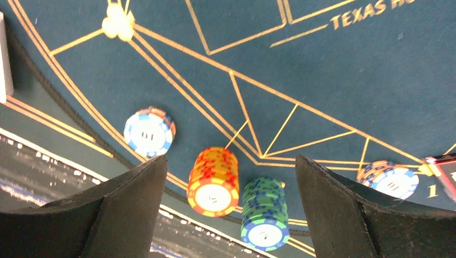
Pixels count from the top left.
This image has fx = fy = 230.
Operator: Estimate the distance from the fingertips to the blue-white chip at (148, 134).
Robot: Approx. 8.4 cm.
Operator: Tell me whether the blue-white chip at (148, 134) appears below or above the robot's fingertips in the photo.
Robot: Above.
